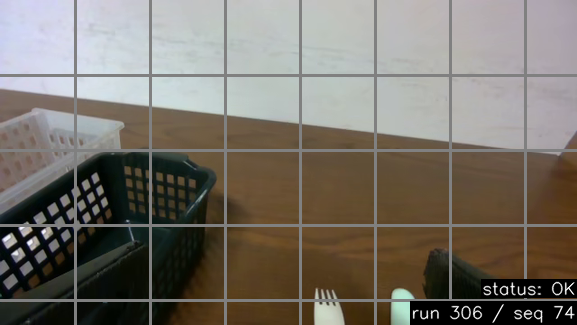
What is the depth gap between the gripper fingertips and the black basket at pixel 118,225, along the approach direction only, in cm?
~19.5cm.
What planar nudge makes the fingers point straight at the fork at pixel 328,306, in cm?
Right 3.8cm, then down 16.0cm.
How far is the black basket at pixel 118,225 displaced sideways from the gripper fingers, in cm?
Left 19.0cm.
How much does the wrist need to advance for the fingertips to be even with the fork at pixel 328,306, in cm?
~11.5cm.
